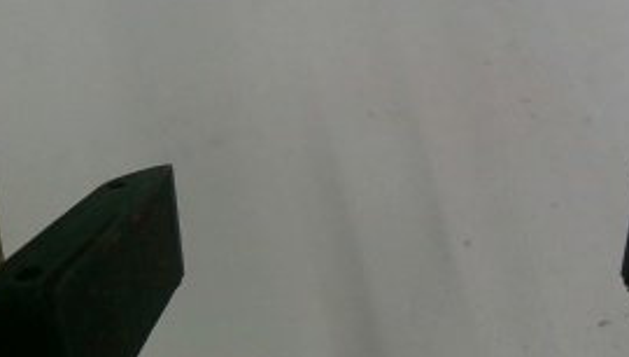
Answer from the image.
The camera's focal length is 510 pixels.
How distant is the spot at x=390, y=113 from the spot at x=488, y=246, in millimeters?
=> approx. 61 mm
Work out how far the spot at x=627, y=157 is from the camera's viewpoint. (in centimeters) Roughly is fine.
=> approx. 18 cm
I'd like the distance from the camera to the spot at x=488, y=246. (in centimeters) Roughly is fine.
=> approx. 18 cm
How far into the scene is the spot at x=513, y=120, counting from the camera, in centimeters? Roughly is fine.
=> approx. 18 cm
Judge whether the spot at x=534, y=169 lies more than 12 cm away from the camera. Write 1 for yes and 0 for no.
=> 1
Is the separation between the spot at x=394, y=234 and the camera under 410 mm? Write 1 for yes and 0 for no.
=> 1
